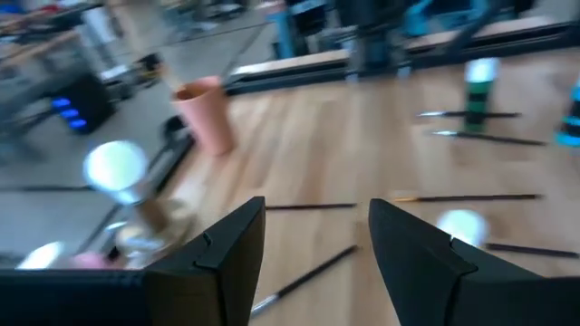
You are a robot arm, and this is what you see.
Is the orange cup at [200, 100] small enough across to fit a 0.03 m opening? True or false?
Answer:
False.
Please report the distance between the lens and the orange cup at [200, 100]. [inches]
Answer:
Depth: 18.2 in.
